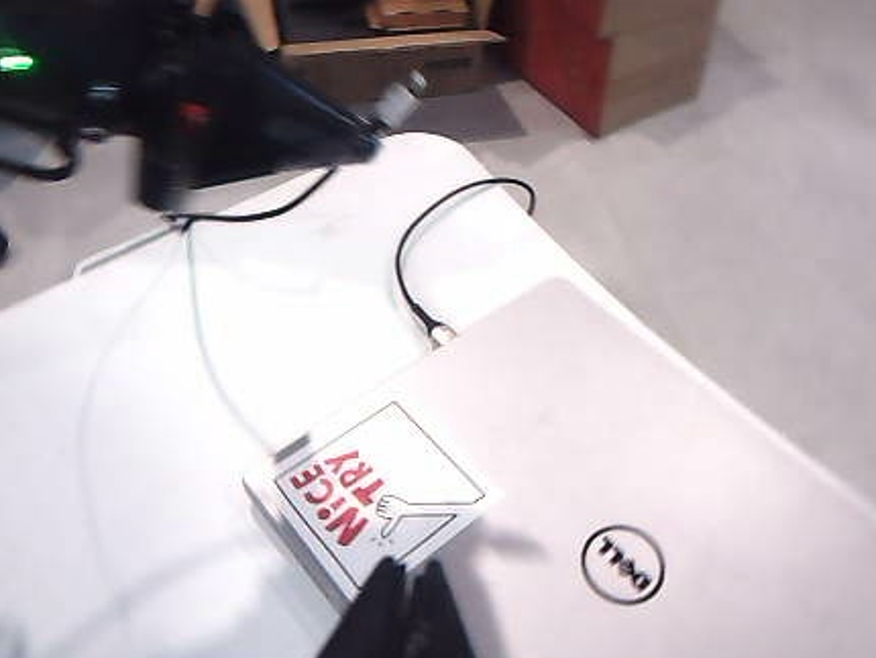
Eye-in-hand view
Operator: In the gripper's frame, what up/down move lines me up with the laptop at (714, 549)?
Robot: 28.5 centimetres down
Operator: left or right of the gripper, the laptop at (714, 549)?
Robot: right
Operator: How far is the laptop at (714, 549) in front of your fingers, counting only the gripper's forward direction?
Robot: about 24.8 centimetres
